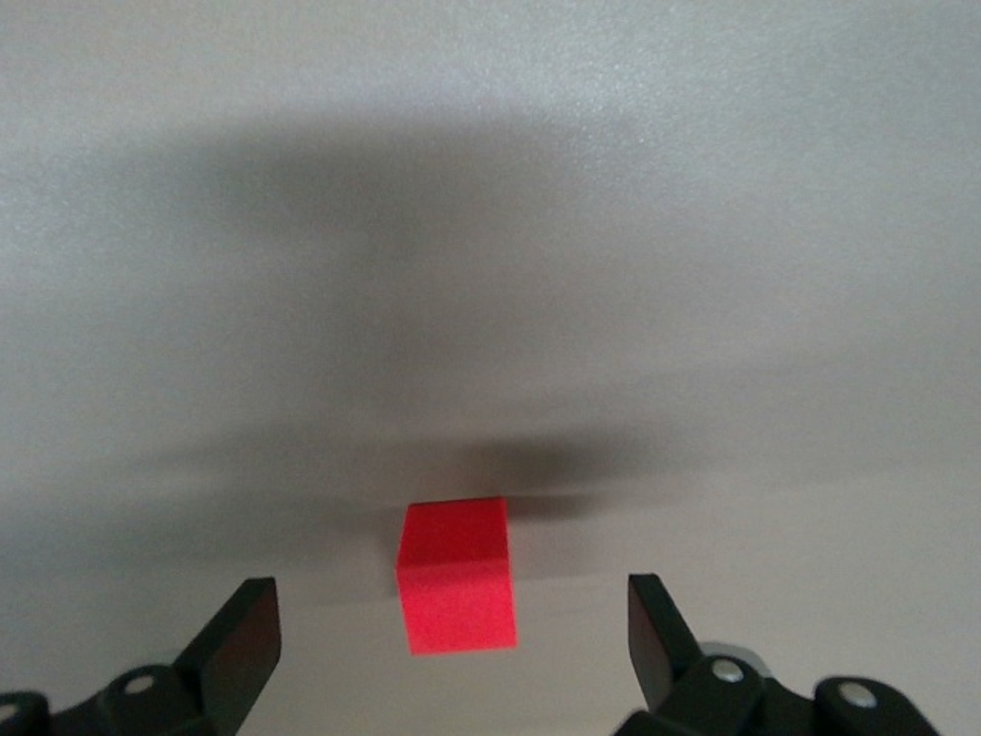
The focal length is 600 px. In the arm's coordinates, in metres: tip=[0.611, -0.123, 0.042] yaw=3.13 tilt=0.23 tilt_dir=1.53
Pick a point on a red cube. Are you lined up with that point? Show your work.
Red cube: pixel (454, 560)
Where the gripper would land: (460, 524)
Offset right in the image ≈ -0.002 m
Offset up in the image ≈ -0.005 m
Image right, in the arm's axes = (cos(yaw), sin(yaw)) = (cos(3.13), sin(3.13)) = (-1.000, 0.012)
Image up, in the arm's axes = (-sin(yaw), cos(yaw)) = (-0.012, -1.000)
Move = offset right × image right + offset up × image up = -0.002 × (-1.000, 0.012) + (-0.005) × (-0.012, -1.000) = (0.002, 0.005) m
Goal = tip + move = (0.611, -0.123) + (0.002, 0.005) = (0.613, -0.118) m
Length of the move = √(0.002² + 0.005²) = 0.005 m
Lined up (within 0.02 m)? 0.005 < 0.02, so yes
